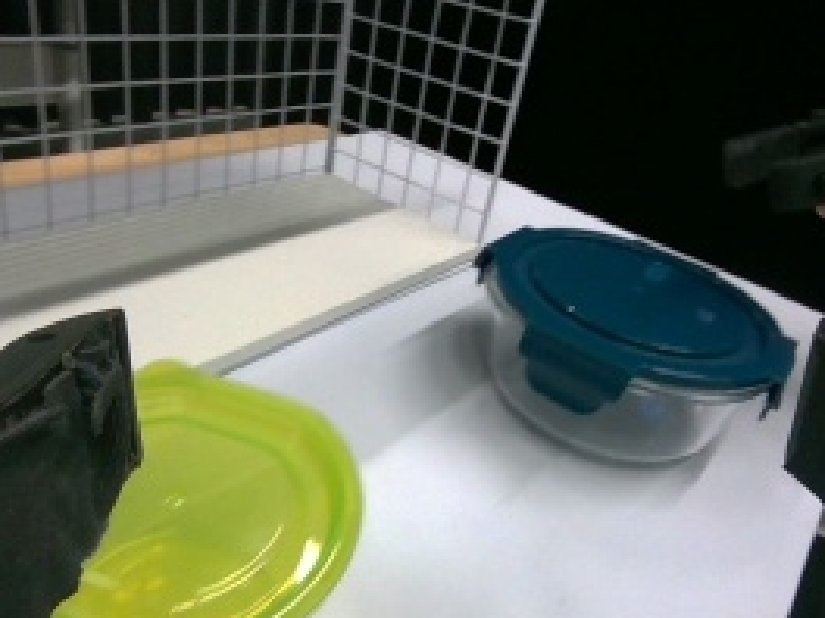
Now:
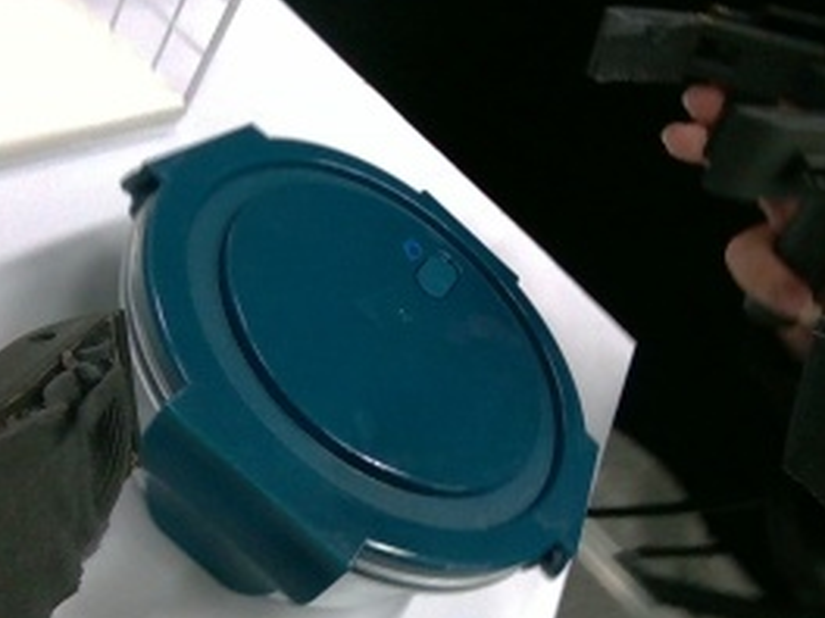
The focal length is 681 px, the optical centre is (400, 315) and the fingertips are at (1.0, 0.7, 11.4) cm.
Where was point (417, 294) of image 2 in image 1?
[645, 281]
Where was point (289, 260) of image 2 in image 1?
[570, 272]
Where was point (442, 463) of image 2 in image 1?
[686, 342]
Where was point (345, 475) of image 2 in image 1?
[630, 347]
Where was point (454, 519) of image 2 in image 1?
[699, 363]
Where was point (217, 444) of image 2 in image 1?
[560, 334]
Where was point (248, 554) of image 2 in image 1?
[580, 382]
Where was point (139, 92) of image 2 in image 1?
[454, 245]
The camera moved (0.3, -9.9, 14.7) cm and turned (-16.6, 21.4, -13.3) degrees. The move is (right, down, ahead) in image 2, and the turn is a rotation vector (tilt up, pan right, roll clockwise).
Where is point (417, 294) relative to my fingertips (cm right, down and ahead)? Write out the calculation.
In image 1: (645, 281)
Lens distortion: small
Corrected for the turn = (645, 281) rotated by (16.6, -21.4, 13.3) degrees = (411, 111)
Disparity in y = 111 - 294 = -183 px
Pixels from centre = 111 - 315 = -204 px
Depth = (focal length * move down - pixels from centre * move ahead) / disparity = (681 * (-9.9) - (-204) * 14.7) / (-183) = (-6741.9 - (-2998.8)) / (-183) = -3743.1 / (-183) = 20.5 cm
Right of the camera = (x - centre x) * depth / focal length = (417 - 400) * 20.5 / 681 = 0.5 cm
Down from the camera = (y - centre y) * depth / focal length = (294 - 315) * 20.5 / 681 = -0.6 cm
Offset = (right, down, depth) - fingertips = (0.5, -0.6, 20.5) - (1.0, 0.7, 11.4) = (-0.5, -1.3, 9.1) cm
Would closing now pinch that exact spot? no
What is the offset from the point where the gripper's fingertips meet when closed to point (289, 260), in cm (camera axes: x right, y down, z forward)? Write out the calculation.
In image 1: (570, 272)
Lens distortion: small
Corrected for the turn = (570, 272) rotated by (16.6, -21.4, 13.3) degrees = (344, 80)
Disparity in y = 80 - 260 = -180 px
Pixels from centre = 80 - 315 = -235 px
Depth = (focal length * move down - pixels from centre * move ahead) / disparity = (681 * (-9.9) - (-235) * 14.7) / (-180) = (-6741.9 - (-3454.5)) / (-180) = -3287.4 / (-180) = 18.3 cm
Right of the camera = (x - centre x) * depth / focal length = (289 - 400) * 18.3 / 681 = -3.0 cm
Down from the camera = (y - centre y) * depth / focal length = (260 - 315) * 18.3 / 681 = -1.5 cm
Offset = (right, down, depth) - fingertips = (-3.0, -1.5, 18.3) - (1.0, 0.7, 11.4) = (-4.0, -2.2, 6.9) cm
Would closing now pinch that exact spot? no
